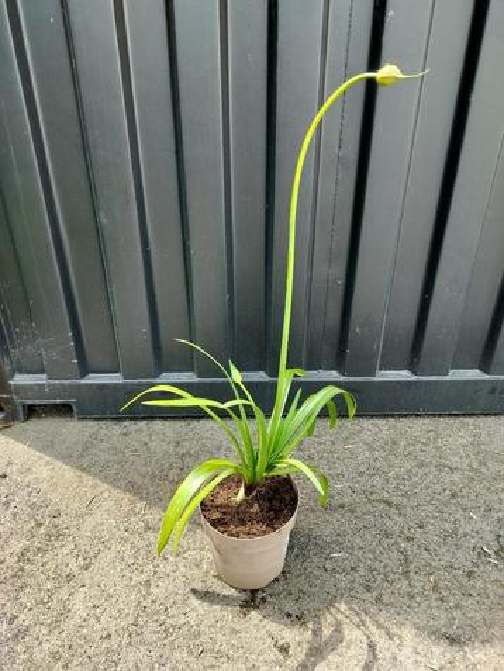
### What's the camera depth reading for point (x=386, y=272)?
1.49 m.

### Is the curved stem at (x=292, y=218) more distant from the camera than 2 m? True or false?
False.

### What's the length of the vector from point (x=345, y=387) to the beige plant pot at (x=249, y=554)?
0.57 m.

